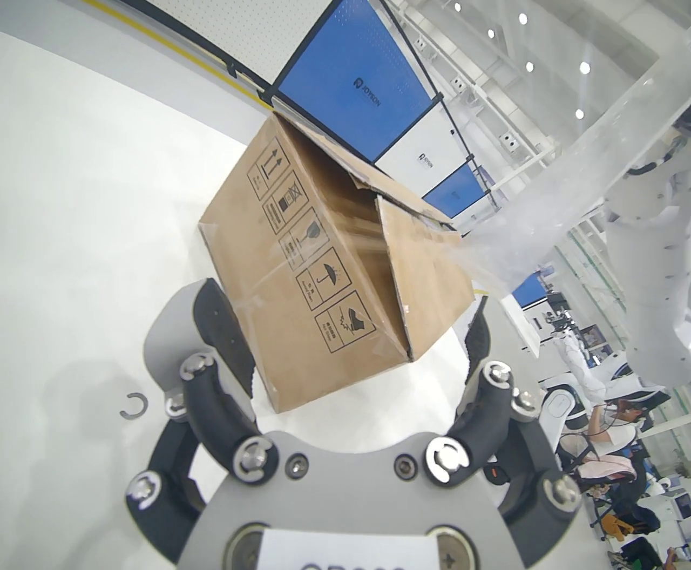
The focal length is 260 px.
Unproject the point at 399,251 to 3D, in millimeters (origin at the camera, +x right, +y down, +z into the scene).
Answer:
(35, -25, 191)

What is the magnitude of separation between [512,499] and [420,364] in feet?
1.636

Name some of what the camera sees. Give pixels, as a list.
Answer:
- small metal ring [134, 406]

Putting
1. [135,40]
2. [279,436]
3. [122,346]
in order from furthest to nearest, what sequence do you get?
[135,40]
[122,346]
[279,436]

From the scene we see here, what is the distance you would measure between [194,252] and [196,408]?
0.257 meters

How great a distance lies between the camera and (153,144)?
12.08 inches

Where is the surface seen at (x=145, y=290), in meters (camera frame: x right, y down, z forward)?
(-0.186, 0.004, 0.224)

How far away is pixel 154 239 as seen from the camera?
25.2 centimetres

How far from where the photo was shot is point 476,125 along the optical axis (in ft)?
17.487

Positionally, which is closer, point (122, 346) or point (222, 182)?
point (122, 346)

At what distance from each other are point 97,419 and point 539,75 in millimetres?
7482

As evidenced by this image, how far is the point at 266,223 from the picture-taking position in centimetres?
23.3

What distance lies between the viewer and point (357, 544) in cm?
4.5

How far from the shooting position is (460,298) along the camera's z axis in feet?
1.099

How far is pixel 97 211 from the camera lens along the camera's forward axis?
0.736 feet

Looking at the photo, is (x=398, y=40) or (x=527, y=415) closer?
(x=527, y=415)

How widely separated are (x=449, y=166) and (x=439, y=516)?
438.3 centimetres

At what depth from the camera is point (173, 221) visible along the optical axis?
278 mm
